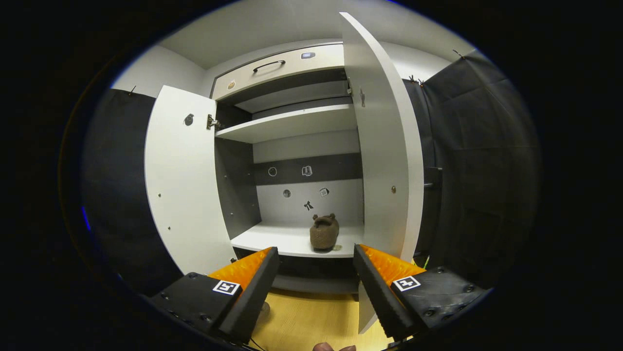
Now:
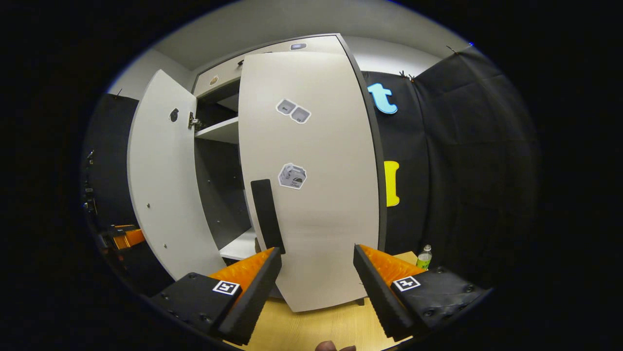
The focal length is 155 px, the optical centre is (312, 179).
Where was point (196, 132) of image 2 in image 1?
[216, 132]
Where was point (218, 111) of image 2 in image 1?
[237, 112]
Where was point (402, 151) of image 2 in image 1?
hidden
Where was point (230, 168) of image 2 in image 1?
[245, 166]
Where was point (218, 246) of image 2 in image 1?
[230, 236]
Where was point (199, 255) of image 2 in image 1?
[210, 244]
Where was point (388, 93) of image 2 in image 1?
hidden
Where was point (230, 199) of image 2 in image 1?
[244, 195]
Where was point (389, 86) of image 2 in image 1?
hidden
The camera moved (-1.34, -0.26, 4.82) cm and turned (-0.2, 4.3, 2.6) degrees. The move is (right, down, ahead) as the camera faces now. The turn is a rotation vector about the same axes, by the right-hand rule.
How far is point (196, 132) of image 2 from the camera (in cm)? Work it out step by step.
Same point in image 1: (216, 132)
Lens distortion: too large to triangulate
Estimated depth ≈ 37.6 cm
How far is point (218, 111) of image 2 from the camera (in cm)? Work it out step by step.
Same point in image 1: (237, 112)
Lens distortion: too large to triangulate
Estimated depth ≈ 48.8 cm
